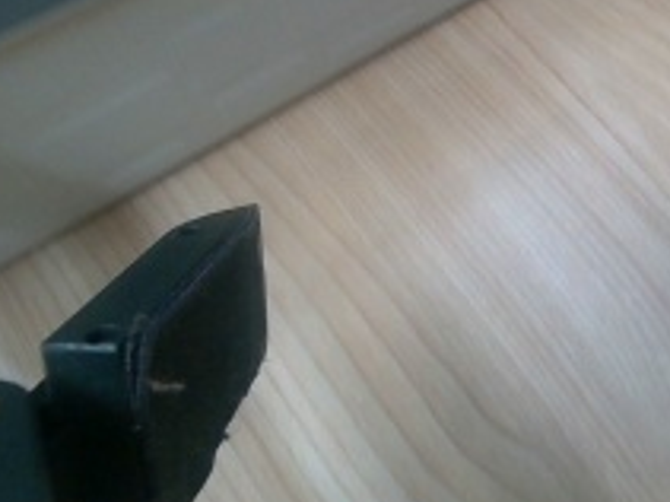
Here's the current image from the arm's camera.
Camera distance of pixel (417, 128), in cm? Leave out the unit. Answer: 21.6
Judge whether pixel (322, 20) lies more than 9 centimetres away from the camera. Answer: Yes
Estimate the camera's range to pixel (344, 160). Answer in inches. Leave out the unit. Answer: 8.5
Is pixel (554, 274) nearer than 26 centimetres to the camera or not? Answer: Yes
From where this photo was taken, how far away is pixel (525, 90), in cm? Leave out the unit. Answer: 21.4
